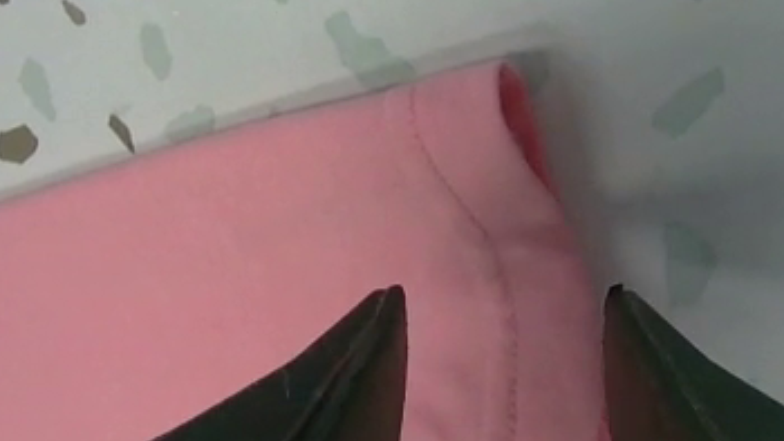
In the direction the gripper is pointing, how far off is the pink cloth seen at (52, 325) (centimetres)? 3.5 centimetres
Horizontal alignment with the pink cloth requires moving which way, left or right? left
